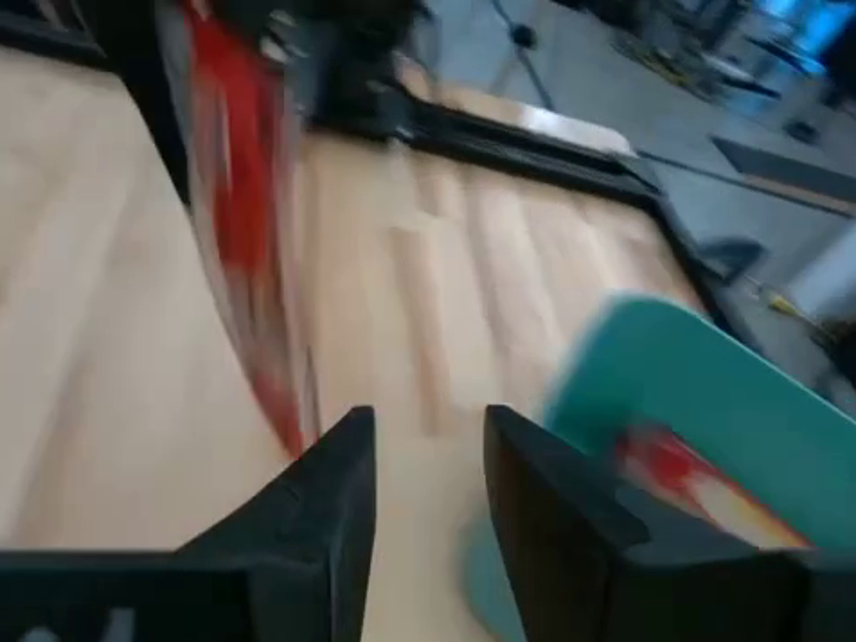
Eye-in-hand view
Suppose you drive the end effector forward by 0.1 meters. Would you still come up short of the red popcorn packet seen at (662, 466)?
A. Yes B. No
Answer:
A
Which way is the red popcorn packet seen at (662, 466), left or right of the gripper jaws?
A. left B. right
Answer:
B
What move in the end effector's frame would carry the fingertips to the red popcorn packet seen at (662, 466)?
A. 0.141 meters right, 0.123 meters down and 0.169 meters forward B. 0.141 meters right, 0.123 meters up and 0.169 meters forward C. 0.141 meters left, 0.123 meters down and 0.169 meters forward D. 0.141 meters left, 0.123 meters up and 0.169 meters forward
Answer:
A
